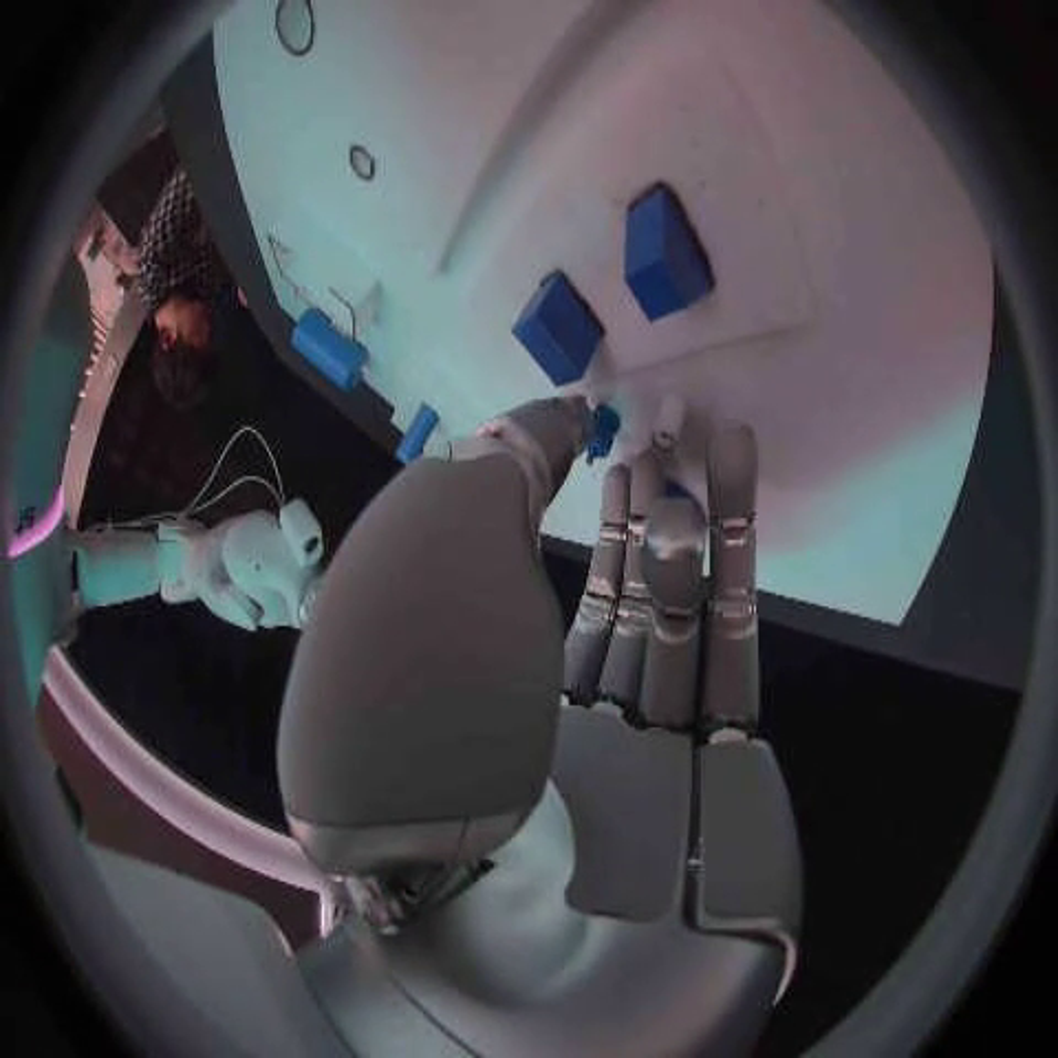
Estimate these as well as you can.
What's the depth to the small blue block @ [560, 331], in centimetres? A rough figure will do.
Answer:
Approx. 7 cm
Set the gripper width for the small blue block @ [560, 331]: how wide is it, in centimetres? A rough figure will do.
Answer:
Approx. 2 cm
